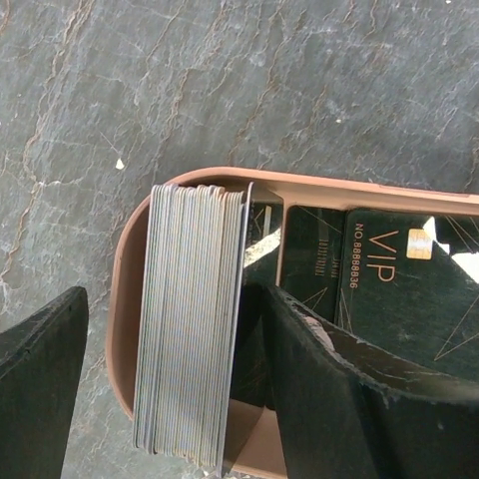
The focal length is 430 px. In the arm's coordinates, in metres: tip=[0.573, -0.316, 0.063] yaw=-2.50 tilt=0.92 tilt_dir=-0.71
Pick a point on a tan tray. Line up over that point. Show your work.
Tan tray: pixel (384, 197)
Where the gripper would land: (172, 294)
Error right in the picture ≈ 0.070 m
Error up in the picture ≈ 0.034 m
Picture right, in the arm's axes = (cos(yaw), sin(yaw)) = (cos(-2.50), sin(-2.50)) = (-0.801, -0.598)
Picture up, in the arm's axes = (-sin(yaw), cos(yaw)) = (0.598, -0.801)
Move = error right · picture right + error up · picture up = 0.070 · (-0.801, -0.598) + 0.034 · (0.598, -0.801) = (-0.036, -0.069) m
New position = tip + move = (0.573, -0.316) + (-0.036, -0.069) = (0.537, -0.385) m
Distance to move = √((-0.036)² + (-0.069)²) = 0.078 m
Already lined up (within 0.02 m)? 0.078 ≥ 0.02, so no
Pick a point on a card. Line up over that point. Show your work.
Card: pixel (422, 259)
Where the gripper would land: (172, 294)
Error right in the picture ≈ 0.087 m
Error up in the picture ≈ 0.011 m
Picture right, in the arm's axes = (cos(yaw), sin(yaw)) = (cos(-2.50), sin(-2.50)) = (-0.801, -0.598)
Picture up, in the arm's axes = (-sin(yaw), cos(yaw)) = (0.598, -0.801)
Move = error right · picture right + error up · picture up = 0.087 · (-0.801, -0.598) + 0.011 · (0.598, -0.801) = (-0.063, -0.061) m
New position = tip + move = (0.573, -0.316) + (-0.063, -0.061) = (0.510, -0.377) m
Distance to move = √((-0.063)² + (-0.061)²) = 0.088 m
Already lined up (within 0.02 m)? 0.088 ≥ 0.02, so no
